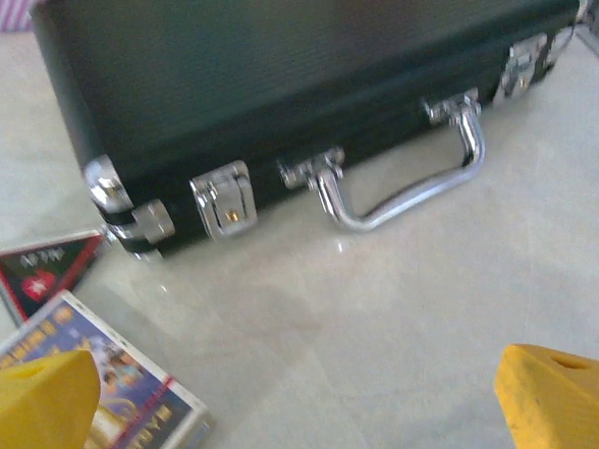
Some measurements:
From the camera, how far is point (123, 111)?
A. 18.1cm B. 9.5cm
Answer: A.
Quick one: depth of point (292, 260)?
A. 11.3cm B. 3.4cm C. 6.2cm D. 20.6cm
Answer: D.
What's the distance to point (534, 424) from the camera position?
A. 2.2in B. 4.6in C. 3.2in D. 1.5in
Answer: C.
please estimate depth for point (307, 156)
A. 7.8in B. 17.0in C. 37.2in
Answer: A.
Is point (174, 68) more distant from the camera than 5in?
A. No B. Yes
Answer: B.
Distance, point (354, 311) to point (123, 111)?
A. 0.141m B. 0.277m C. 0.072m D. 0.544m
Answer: A.
